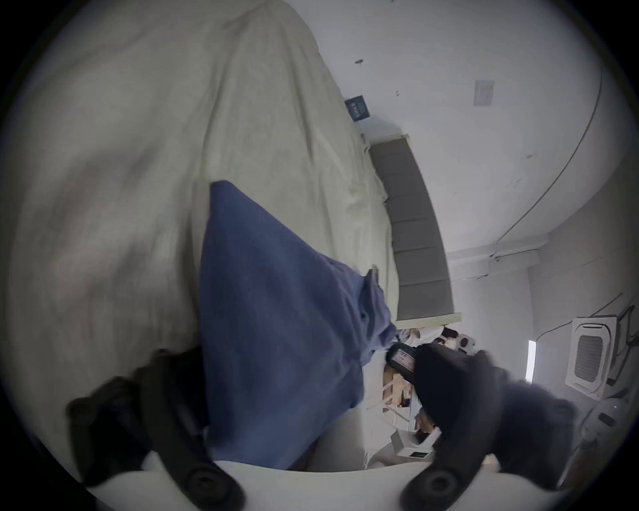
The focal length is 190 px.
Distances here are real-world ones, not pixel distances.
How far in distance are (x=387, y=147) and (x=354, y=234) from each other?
101.9 cm

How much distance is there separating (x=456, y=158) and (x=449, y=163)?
9.1cm

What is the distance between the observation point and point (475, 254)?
2.86 m

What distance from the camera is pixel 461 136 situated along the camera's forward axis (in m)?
0.99

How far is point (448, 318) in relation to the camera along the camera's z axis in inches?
28.17

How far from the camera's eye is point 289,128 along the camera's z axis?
0.17 m

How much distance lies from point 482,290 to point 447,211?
2067mm

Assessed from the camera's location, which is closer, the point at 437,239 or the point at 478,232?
the point at 437,239

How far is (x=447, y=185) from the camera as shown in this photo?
161.4 centimetres

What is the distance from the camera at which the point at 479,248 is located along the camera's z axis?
2853 millimetres

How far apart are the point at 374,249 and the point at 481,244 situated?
3694 mm

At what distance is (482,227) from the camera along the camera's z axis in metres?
2.44

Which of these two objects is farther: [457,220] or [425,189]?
[457,220]

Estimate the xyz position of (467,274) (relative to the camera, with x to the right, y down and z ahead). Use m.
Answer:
(2.887, 0.359, 2.982)

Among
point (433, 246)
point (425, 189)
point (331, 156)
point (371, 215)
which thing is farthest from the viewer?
point (425, 189)

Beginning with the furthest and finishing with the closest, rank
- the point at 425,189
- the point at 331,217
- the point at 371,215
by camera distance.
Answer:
the point at 425,189
the point at 371,215
the point at 331,217

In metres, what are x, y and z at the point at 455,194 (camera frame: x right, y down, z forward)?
(1.552, -0.709, 1.736)

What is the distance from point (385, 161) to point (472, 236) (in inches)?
117.10

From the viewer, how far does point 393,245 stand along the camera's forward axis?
890 mm

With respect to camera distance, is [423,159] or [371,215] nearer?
[371,215]

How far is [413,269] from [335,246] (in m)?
0.70

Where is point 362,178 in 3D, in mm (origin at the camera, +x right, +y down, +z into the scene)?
(135, -247, 561)

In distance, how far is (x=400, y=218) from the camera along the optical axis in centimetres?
90.9
